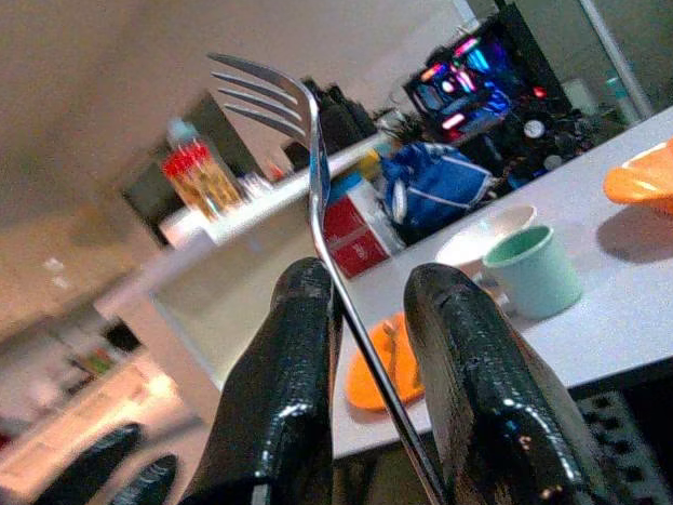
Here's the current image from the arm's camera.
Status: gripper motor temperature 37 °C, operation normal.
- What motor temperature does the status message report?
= 37 °C
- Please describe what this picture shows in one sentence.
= A gripper with black fingers holds a fork in front of a pale table bearing a light green mug, a white bowl and orange dishware, with a shelf and a computer with colorful lights in the blurred background.
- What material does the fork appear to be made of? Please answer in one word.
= Metal
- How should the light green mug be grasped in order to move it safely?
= Gently, by its handle, kept upright.
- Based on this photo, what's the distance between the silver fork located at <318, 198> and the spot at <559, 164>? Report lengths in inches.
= 48.3
